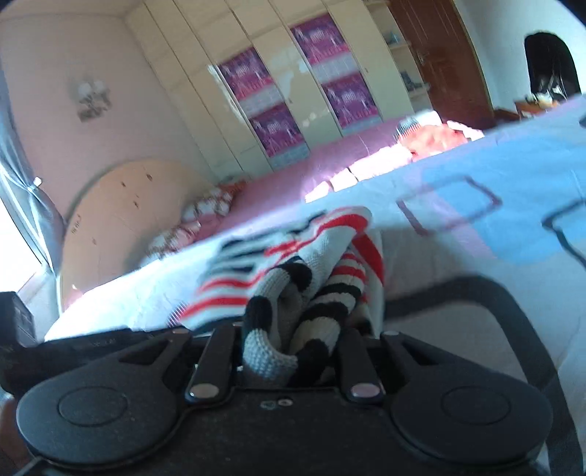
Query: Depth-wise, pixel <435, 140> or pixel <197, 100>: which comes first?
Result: pixel <435, 140>
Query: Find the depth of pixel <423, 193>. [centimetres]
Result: 34 cm
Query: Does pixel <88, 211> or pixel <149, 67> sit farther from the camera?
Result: pixel <149, 67>
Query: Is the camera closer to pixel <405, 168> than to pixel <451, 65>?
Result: yes
